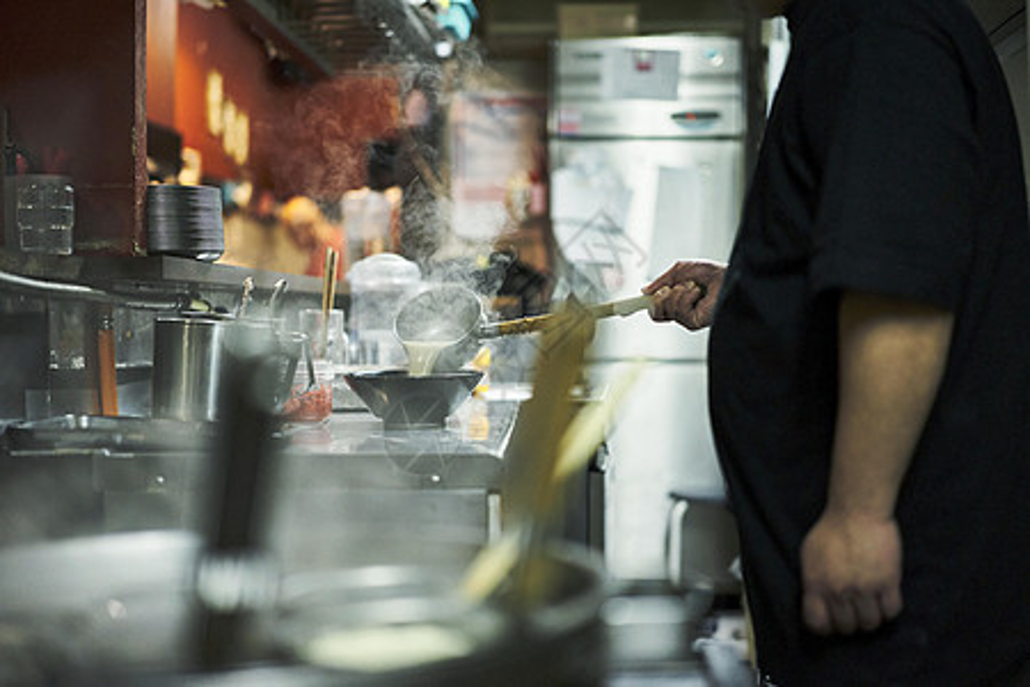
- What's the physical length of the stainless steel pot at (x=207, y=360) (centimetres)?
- Roughly 23.2 cm at its longest.
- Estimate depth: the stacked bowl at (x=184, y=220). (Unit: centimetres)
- Maybe 268.6 cm.
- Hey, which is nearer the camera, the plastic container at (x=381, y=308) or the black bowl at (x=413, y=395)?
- The black bowl is in front.
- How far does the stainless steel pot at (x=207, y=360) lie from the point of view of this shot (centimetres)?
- Maybe 246.6 cm.
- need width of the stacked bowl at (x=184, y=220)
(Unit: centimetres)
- 14.5 cm, roughly.
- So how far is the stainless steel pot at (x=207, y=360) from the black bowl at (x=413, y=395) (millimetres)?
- My estimate is 352 mm.
